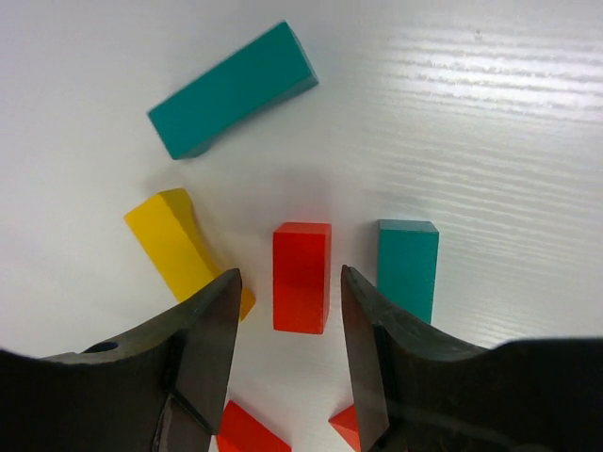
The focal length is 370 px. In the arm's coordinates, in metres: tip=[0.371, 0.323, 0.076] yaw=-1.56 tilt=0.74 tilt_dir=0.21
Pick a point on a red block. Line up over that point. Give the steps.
Red block: at (300, 244)
Spot straight below the gripper: (299, 265)
Offset right in the picture ≈ 0.000 m
Offset up in the picture ≈ 0.010 m
Picture right, in the arm's axes = (cos(yaw), sin(yaw)) = (cos(-1.56), sin(-1.56)) = (0.011, -1.000)
Picture up, in the arm's axes = (-sin(yaw), cos(yaw)) = (1.000, 0.011)
Move = offset right × picture right + offset up × picture up = 0.000 × (0.011, -1.000) + 0.010 × (1.000, 0.011) = (0.010, 0.000) m
Goal = tip + move = (0.371, 0.323) + (0.010, 0.000) = (0.381, 0.323) m
Length of the move = √(0.010² + 0.000²) = 0.010 m
Lined up to begin with (within 0.02 m)? 0.010 < 0.02, so yes
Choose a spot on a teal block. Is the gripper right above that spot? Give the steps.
Teal block: at (270, 71)
Spot straight below the gripper: (299, 265)
Offset right in the picture ≈ -0.011 m
Offset up in the picture ≈ 0.084 m
Picture right, in the arm's axes = (cos(yaw), sin(yaw)) = (cos(-1.56), sin(-1.56)) = (0.011, -1.000)
Picture up, in the arm's axes = (-sin(yaw), cos(yaw)) = (1.000, 0.011)
Move = offset right × picture right + offset up × picture up = -0.011 × (0.011, -1.000) + 0.084 × (1.000, 0.011) = (0.084, 0.012) m
Goal = tip + move = (0.371, 0.323) + (0.084, 0.012) = (0.455, 0.335) m
Length of the move = √(0.084² + 0.012²) = 0.085 m
Lined up (within 0.02 m)? 0.085 ≥ 0.02, so no
